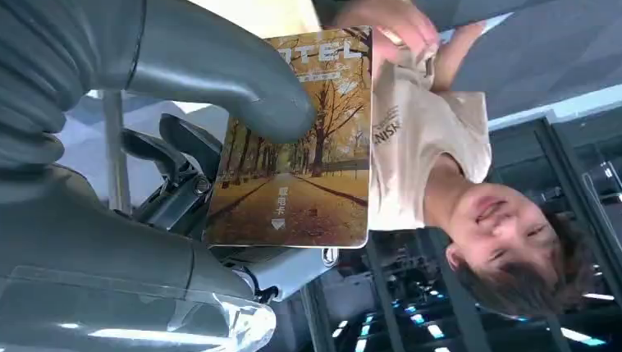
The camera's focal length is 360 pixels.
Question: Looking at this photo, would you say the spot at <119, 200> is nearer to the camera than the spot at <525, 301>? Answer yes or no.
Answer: no

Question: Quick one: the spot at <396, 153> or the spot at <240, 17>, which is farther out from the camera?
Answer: the spot at <396, 153>

